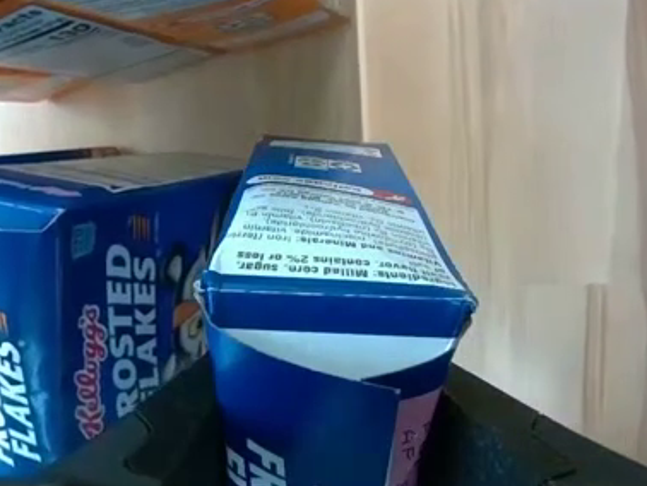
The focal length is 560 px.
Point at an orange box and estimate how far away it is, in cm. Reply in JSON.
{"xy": [219, 4], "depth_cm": 12.6}
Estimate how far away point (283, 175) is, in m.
0.119
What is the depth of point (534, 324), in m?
0.334
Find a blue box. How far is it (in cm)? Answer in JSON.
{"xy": [341, 302], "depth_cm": 7.2}
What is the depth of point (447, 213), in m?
0.334
